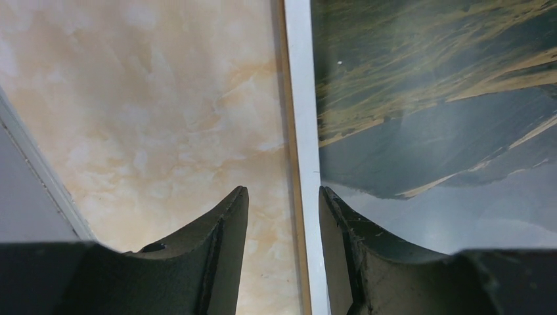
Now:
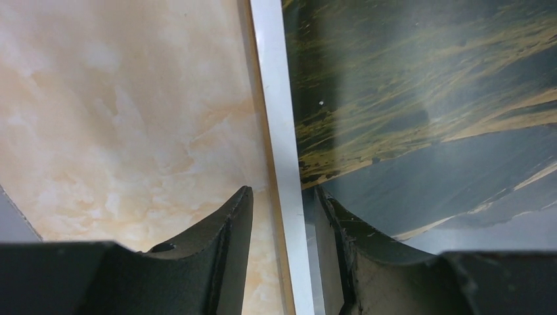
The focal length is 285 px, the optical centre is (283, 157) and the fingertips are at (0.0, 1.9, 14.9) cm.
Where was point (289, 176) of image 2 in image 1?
[308, 134]
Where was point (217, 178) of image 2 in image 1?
[241, 136]
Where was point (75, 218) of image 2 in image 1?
[104, 175]
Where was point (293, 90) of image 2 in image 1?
[315, 50]
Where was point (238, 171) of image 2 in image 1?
[260, 129]
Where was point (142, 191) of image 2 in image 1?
[169, 148]
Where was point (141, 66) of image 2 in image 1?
[177, 25]
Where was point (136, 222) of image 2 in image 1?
[162, 179]
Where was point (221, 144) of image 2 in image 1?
[246, 101]
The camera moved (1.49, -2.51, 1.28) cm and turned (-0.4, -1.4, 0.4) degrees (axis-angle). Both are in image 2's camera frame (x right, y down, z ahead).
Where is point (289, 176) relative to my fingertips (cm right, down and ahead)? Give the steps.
Same point in image 1: (308, 134)
Lens distortion: small
Corrected for the turn = (308, 134) rotated by (0.4, 1.4, -0.4) degrees = (315, 132)
Disparity in y = 132 - 176 = -44 px
Pixels from centre = 132 - 157 = -25 px
Depth = (focal length * move down - pixels from centre * move ahead) / disparity = (285 * (-2.51) - (-25) * 1.28) / (-44) = (-715.35 - (-32)) / (-44) = -683.35 / (-44) = 15.5 cm
Right of the camera = (x - centre x) * depth / focal length = (289 - 283) * 15.5 / 285 = 0.3 cm
Down from the camera = (y - centre y) * depth / focal length = (176 - 157) * 15.5 / 285 = 1.0 cm
From the fingertips = (right, down, depth) - fingertips = (0.3, 1.0, 15.5) - (0.0, 1.9, 14.9) = (0.3, -0.9, 0.6) cm
If I closed now, would that point be between the fingertips? maybe
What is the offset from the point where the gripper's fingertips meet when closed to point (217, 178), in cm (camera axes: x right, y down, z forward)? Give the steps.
Same point in image 1: (241, 136)
Lens distortion: small
Corrected for the turn = (241, 136) rotated by (0.4, 1.4, -0.4) degrees = (248, 134)
Disparity in y = 134 - 178 = -44 px
Pixels from centre = 134 - 157 = -23 px
Depth = (focal length * move down - pixels from centre * move ahead) / disparity = (285 * (-2.51) - (-23) * 1.28) / (-44) = (-715.35 - (-29.44)) / (-44) = -685.91 / (-44) = 15.6 cm
Right of the camera = (x - centre x) * depth / focal length = (217 - 283) * 15.6 / 285 = -3.6 cm
Down from the camera = (y - centre y) * depth / focal length = (178 - 157) * 15.6 / 285 = 1.1 cm
From the fingertips = (right, down, depth) - fingertips = (-3.6, 1.1, 15.6) - (0.0, 1.9, 14.9) = (-3.6, -0.8, 0.7) cm
If I closed now, would that point be between the fingertips? maybe
